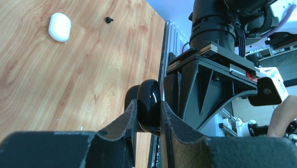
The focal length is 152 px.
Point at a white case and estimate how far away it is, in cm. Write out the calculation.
Location: (60, 26)
Edge pixels: (57, 41), (62, 13)
Apparent size = √((62 − 57)² + (41 − 13)²) = 28 px
Physical size ≈ 6.3 cm
Distance = focal length × physical size ÷ apparent size = 152 × 6.3 ÷ 28 = 34.2 cm
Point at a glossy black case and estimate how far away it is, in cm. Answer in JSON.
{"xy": [149, 99], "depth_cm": 13.9}
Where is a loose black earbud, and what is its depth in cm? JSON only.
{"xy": [109, 19], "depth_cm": 45.5}
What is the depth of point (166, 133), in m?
0.091
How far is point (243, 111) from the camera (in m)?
3.759
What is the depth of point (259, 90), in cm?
20.6
